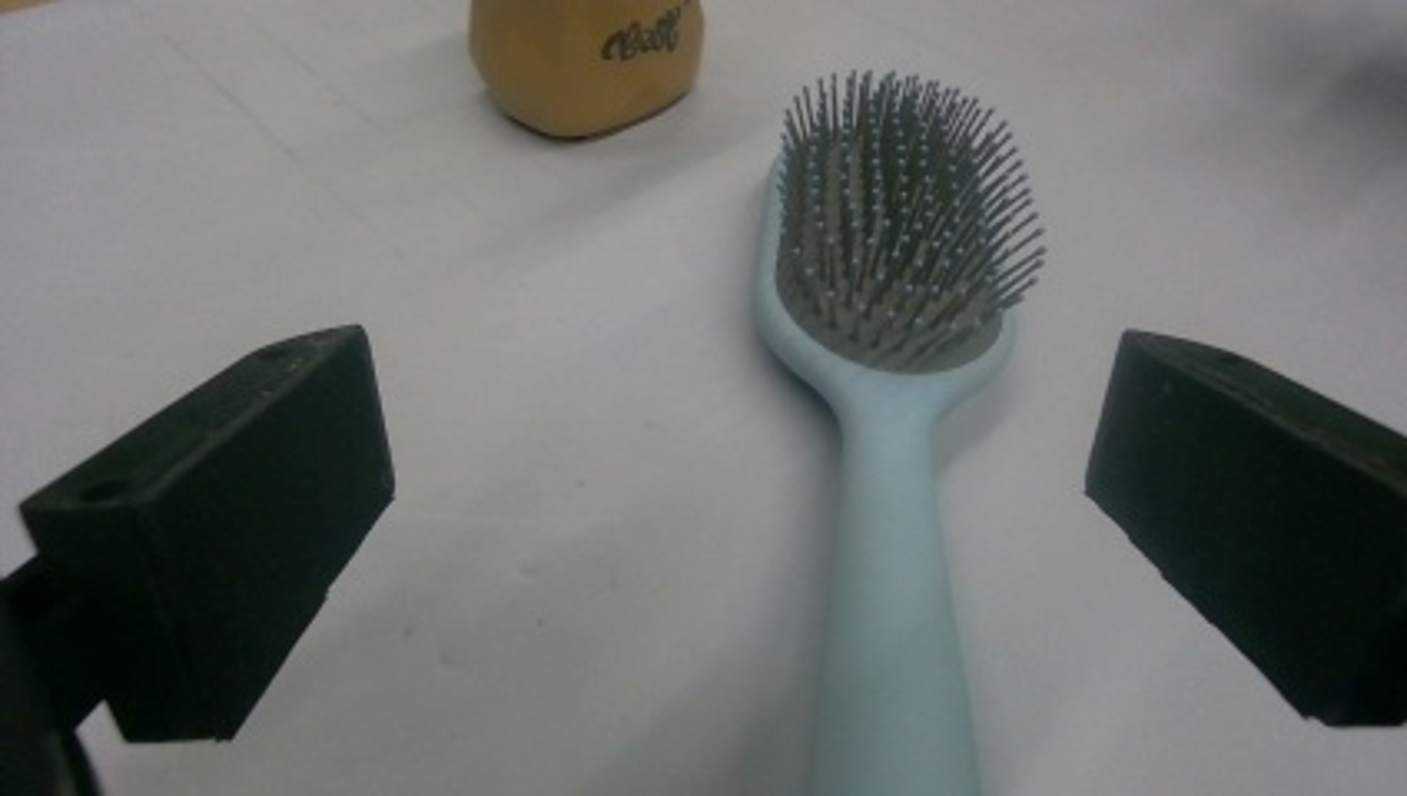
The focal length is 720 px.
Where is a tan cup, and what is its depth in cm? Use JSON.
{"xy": [589, 61], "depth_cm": 23.1}
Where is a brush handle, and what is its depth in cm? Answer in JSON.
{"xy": [897, 751], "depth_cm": 11.8}
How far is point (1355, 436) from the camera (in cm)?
6.3
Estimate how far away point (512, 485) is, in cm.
17.1
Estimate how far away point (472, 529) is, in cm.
16.4
